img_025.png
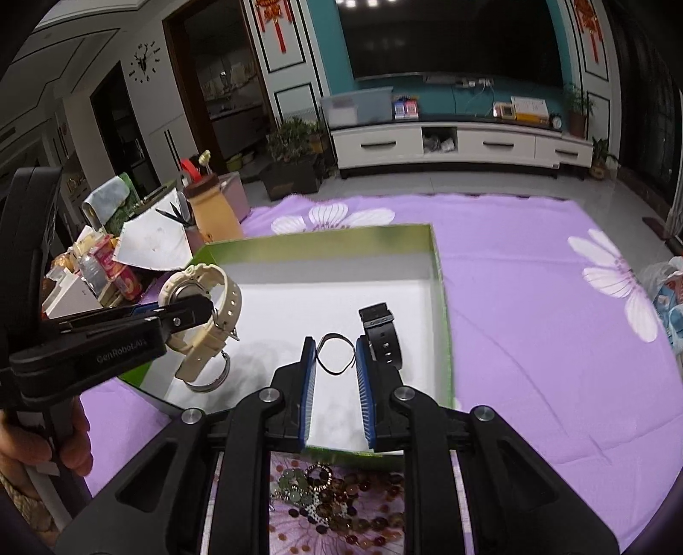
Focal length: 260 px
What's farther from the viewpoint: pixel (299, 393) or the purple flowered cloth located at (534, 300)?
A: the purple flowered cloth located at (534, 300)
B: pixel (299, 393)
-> A
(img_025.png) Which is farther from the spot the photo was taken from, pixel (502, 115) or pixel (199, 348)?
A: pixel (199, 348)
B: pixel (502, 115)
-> B
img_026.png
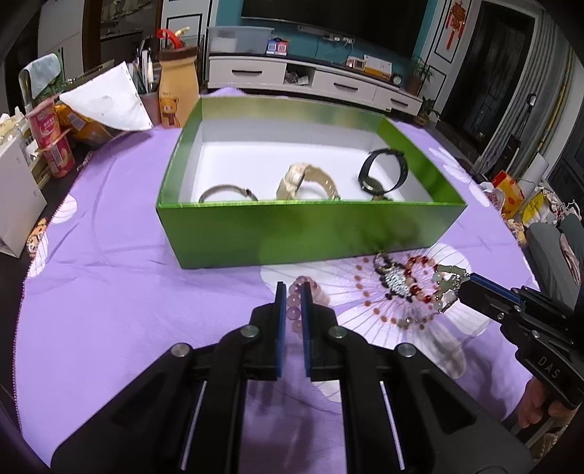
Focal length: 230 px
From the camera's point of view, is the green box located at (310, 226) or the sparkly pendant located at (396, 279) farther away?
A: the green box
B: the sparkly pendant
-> B
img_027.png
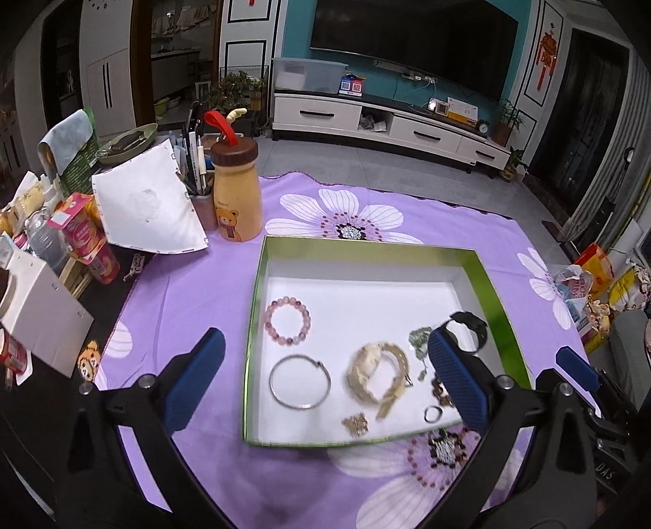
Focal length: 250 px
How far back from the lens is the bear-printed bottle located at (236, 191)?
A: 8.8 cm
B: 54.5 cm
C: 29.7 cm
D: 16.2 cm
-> C
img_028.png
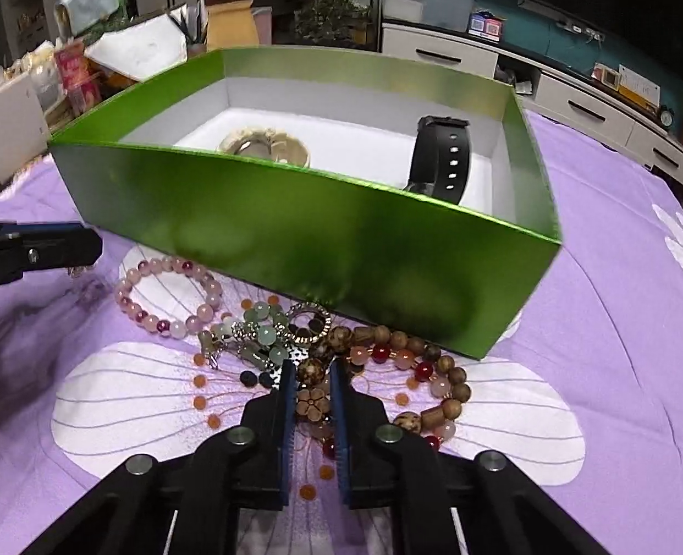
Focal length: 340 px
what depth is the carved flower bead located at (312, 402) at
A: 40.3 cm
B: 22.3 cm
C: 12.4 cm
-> C
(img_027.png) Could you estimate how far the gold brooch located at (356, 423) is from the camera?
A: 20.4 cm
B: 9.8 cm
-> A
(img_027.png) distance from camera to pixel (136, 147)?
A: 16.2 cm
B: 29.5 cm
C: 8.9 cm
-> B
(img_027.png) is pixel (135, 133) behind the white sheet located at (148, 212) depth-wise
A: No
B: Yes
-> B
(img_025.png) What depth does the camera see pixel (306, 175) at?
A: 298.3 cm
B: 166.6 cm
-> B
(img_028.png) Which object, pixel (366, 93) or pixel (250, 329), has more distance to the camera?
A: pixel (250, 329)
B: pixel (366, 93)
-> B
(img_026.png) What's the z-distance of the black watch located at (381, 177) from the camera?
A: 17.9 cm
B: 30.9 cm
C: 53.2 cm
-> B
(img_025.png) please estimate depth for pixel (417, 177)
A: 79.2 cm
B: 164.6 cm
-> B
